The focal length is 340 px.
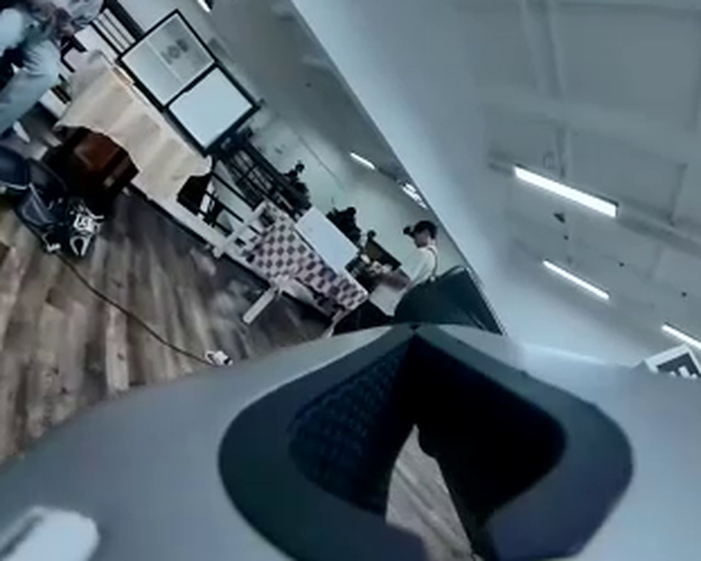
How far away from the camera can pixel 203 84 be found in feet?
5.59

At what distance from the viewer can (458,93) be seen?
3716mm

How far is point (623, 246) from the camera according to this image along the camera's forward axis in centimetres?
398.7

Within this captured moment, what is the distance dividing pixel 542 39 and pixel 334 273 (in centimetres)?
287.7

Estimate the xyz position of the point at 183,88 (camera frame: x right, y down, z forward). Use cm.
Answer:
(-100.7, -101.5, 169.1)

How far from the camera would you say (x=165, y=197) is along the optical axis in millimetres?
1823

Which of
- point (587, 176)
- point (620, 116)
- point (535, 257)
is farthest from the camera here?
point (535, 257)

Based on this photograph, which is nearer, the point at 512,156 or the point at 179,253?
the point at 179,253

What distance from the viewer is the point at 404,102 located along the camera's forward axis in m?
3.41

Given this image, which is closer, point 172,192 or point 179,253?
point 172,192

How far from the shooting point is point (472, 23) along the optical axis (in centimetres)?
273.3

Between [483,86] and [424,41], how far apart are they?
1.00 metres

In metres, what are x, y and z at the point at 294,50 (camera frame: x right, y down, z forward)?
(-1.168, -3.975, 5.169)

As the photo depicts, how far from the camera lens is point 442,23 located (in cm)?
296.3

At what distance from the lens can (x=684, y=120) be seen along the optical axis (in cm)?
186.2

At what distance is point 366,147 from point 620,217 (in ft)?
13.17

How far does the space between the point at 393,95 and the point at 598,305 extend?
4.90 meters

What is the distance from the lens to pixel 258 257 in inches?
109.93

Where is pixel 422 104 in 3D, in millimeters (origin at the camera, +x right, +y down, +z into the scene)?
(816, -2029, 3546)

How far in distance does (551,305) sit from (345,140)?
4605 mm

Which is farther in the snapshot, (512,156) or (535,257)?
(535,257)

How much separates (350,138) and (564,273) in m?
4.42

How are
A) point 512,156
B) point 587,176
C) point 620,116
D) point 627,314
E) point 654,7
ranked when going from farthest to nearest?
point 627,314
point 512,156
point 587,176
point 620,116
point 654,7
